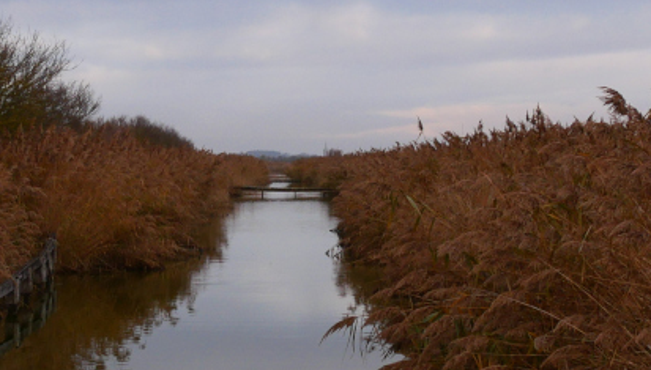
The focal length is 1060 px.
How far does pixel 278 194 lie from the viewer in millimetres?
46548

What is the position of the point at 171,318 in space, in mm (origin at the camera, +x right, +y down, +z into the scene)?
(-1833, 1589, 12423)

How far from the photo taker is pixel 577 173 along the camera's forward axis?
6.68m

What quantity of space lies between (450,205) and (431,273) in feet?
4.61

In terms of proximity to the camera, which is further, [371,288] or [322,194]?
[322,194]

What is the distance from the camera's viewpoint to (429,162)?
14066 millimetres

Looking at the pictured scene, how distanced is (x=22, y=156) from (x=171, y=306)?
13.7 ft

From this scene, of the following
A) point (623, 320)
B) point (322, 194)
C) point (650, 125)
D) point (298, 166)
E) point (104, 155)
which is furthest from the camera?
point (298, 166)

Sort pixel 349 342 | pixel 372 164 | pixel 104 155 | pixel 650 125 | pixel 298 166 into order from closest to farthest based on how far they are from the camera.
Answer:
pixel 650 125, pixel 349 342, pixel 104 155, pixel 372 164, pixel 298 166

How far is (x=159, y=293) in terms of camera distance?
14.6 m

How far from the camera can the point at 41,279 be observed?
554 inches

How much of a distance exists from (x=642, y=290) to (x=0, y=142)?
47.4 ft

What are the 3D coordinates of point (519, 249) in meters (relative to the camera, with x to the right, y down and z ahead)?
(1.10, 0.37, 6.03)

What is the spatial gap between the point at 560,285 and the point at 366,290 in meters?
8.54

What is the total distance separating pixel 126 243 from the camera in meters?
17.0

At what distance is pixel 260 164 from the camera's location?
65781 millimetres

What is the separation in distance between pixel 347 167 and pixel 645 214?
988 inches

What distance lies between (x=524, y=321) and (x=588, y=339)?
2.45 ft

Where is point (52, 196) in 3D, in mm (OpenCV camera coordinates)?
(-4068, 164, 15648)

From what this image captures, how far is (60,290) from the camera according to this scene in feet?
48.0

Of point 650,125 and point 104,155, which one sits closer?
point 650,125

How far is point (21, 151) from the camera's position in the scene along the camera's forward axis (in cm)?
1637

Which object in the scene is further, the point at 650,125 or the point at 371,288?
the point at 371,288
